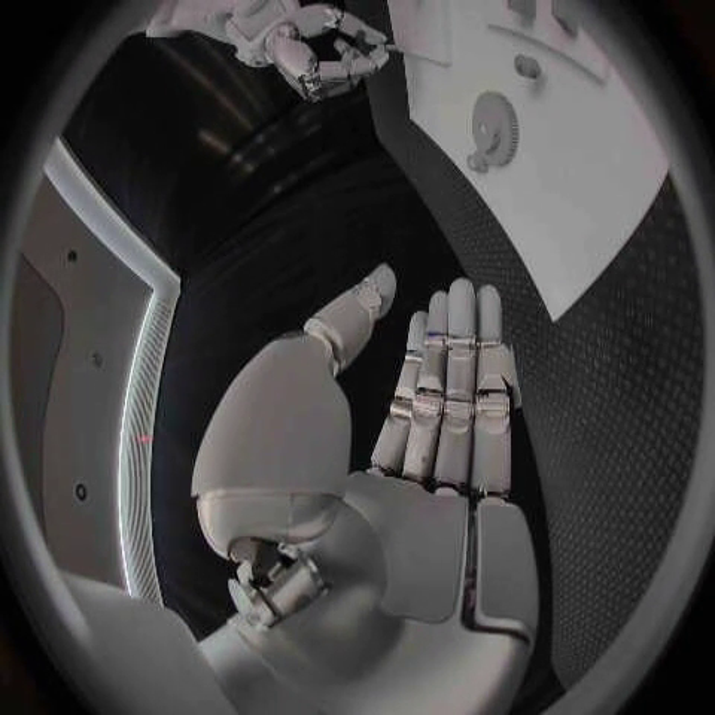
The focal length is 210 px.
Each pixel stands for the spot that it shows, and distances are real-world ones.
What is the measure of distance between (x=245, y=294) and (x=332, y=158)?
917mm

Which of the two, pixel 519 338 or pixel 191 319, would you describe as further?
pixel 191 319

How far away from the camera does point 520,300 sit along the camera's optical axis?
196 millimetres

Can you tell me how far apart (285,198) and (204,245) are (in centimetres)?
79.2

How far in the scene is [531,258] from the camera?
5.97 inches

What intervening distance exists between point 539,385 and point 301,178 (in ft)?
5.187

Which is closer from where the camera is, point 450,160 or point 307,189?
point 450,160

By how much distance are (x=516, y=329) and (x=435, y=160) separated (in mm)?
269

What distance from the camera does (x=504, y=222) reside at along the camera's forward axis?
0.570ft

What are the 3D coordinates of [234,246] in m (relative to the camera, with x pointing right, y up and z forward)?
(-1.025, 0.726, 1.335)

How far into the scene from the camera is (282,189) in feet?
3.953

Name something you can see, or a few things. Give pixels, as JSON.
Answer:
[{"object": "board", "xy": [596, 195]}]

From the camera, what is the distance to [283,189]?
1.208 meters

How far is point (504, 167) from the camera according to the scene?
0.136 metres

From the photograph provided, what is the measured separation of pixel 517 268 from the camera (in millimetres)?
184

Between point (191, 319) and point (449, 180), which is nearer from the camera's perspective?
point (449, 180)

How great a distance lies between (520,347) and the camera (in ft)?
0.721

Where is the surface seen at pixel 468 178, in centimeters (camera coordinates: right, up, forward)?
(14.2, 19.3, 20.3)
